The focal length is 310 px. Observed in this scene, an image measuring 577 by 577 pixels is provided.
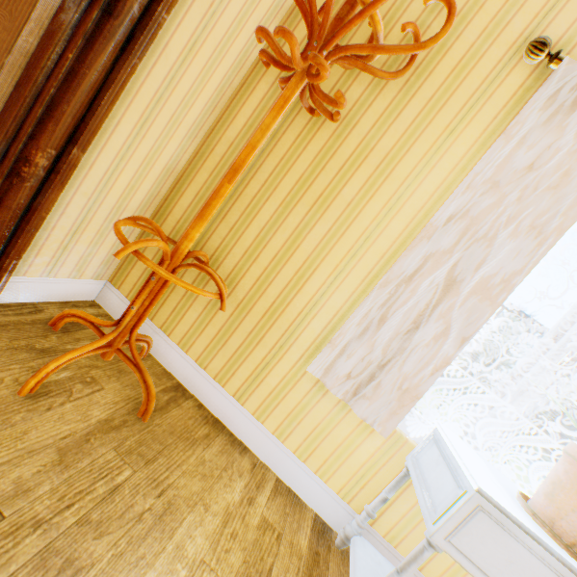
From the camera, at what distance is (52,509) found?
3.13 ft

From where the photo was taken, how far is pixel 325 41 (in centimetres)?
130

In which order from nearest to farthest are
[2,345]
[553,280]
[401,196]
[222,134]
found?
[2,345]
[401,196]
[222,134]
[553,280]

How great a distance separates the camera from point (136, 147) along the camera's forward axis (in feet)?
5.19

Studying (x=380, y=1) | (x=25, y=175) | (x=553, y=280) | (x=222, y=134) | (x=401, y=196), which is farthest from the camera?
(x=553, y=280)

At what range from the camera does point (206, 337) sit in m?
1.90

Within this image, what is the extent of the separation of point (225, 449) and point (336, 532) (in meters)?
0.78

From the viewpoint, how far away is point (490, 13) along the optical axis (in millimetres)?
1590

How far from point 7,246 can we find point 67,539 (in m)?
1.18

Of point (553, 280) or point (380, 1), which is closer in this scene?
point (380, 1)

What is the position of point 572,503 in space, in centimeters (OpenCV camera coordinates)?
(97, 74, 106)

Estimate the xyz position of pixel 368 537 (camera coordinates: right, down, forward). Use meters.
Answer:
(0.44, 1.37, 1.68)

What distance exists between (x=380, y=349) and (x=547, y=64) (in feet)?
5.02

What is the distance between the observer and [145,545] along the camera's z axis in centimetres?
104

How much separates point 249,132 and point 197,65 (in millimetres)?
413

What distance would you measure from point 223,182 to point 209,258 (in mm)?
626

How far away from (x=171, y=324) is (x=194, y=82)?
137 cm

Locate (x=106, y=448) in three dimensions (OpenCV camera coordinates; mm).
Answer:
(-744, 654, 1240)

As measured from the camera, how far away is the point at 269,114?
53.0 inches

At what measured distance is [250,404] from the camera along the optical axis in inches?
72.4

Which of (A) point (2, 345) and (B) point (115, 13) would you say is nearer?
(B) point (115, 13)

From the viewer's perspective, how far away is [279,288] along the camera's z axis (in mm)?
1807

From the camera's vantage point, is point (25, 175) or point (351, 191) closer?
point (25, 175)
